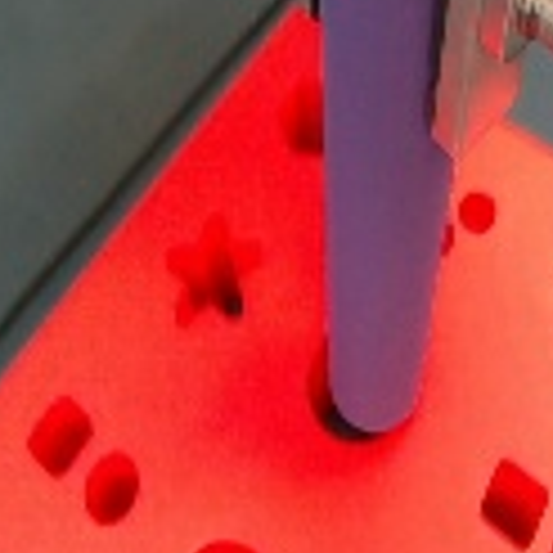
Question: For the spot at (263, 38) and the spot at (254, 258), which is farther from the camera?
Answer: spot at (263, 38)

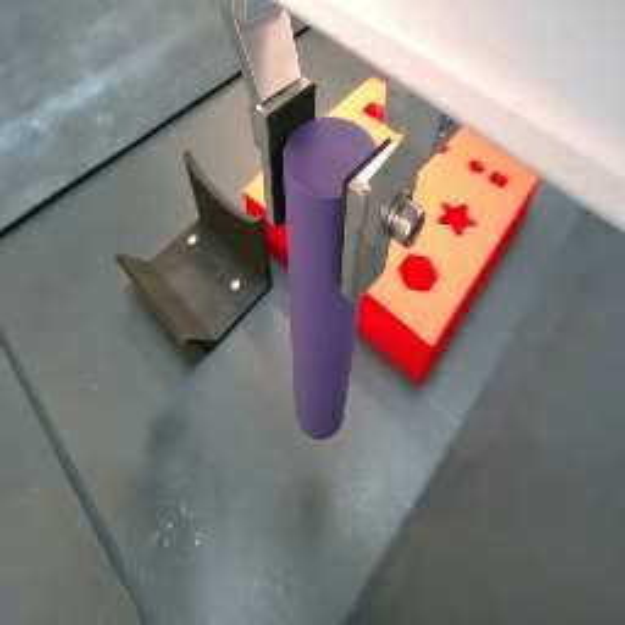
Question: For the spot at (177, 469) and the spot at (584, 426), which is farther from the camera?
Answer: spot at (177, 469)

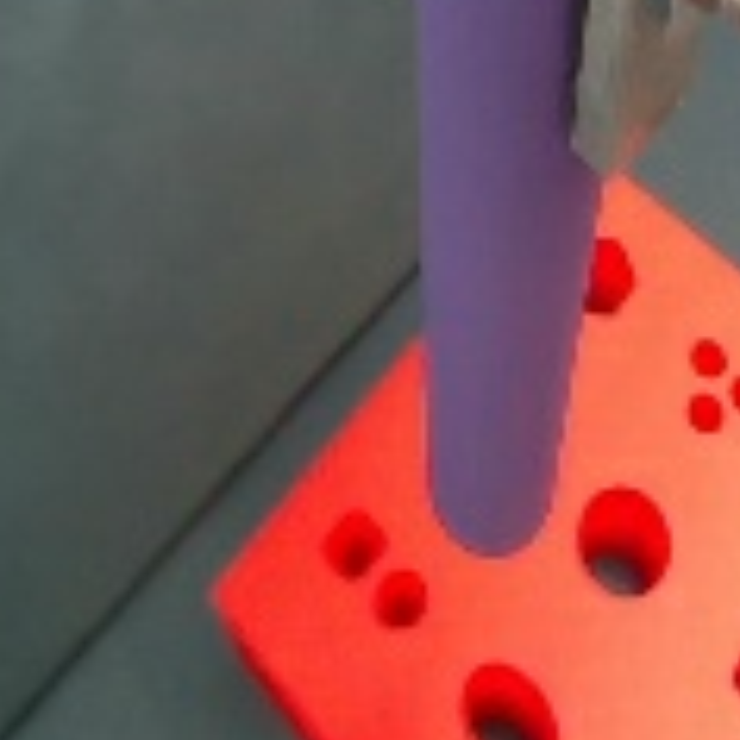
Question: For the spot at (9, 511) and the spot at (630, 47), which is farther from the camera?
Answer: spot at (9, 511)

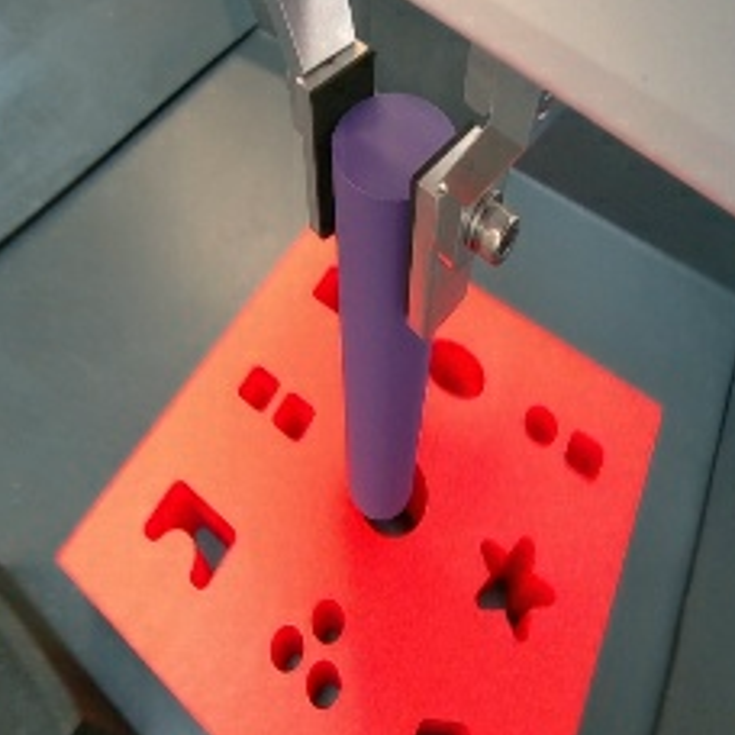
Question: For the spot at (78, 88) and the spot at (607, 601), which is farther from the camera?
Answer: spot at (78, 88)

